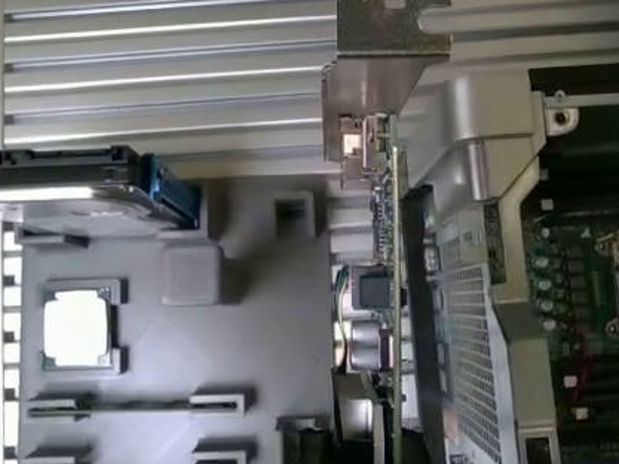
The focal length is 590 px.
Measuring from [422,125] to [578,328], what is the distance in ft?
0.602

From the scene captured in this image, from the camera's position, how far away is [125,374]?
0.406 meters

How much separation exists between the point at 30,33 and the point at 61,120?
0.246 feet

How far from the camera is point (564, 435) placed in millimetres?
381

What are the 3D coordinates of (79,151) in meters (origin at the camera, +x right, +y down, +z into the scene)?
(-0.108, -0.038, 0.273)

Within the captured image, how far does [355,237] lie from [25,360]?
0.809 ft

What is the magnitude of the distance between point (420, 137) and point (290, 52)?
0.528 ft

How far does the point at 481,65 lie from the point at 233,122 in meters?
0.190

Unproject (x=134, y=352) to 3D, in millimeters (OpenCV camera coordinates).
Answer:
(-122, 84, 408)

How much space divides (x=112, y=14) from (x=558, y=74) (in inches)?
13.30

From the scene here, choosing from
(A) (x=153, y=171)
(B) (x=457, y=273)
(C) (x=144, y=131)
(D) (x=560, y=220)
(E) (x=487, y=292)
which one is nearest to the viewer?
(E) (x=487, y=292)

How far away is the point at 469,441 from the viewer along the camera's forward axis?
31.6cm

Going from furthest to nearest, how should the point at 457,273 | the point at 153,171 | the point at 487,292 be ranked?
the point at 457,273
the point at 153,171
the point at 487,292

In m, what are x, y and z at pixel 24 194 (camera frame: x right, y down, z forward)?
(-0.132, -0.017, 0.271)

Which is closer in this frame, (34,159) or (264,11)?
(34,159)

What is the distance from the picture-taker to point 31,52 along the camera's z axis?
0.442 meters

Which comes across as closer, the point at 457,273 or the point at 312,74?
the point at 457,273

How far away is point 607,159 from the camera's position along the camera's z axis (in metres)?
0.403

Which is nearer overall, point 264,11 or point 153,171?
point 153,171

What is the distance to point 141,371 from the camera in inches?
15.97

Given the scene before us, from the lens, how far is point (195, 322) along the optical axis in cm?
41.0

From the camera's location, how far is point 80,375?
0.398 meters

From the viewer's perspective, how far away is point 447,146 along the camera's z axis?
0.267 metres
